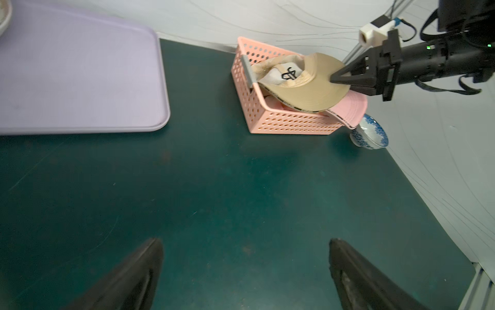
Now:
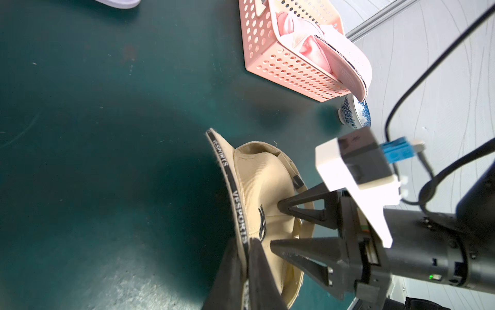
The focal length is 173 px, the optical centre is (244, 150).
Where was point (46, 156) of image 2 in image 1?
[123, 244]
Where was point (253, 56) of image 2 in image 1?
[253, 123]
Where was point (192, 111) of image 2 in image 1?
[213, 182]
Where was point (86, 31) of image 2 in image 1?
[139, 151]
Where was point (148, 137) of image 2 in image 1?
[185, 212]
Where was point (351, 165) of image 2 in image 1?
moved
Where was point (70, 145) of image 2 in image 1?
[136, 232]
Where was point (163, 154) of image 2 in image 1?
[197, 222]
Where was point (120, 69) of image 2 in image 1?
[161, 168]
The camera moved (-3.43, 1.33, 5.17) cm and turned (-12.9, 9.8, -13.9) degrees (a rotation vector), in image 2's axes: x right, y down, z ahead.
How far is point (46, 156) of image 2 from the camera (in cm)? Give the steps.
Same point in image 1: (123, 244)
Lens distortion: small, but non-square pixels can throw off triangulation
Depth by eye ~ 13.7 cm
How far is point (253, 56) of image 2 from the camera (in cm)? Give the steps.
Same point in image 1: (253, 123)
Lens distortion: small, but non-square pixels can throw off triangulation
Depth by eye ~ 28.2 cm
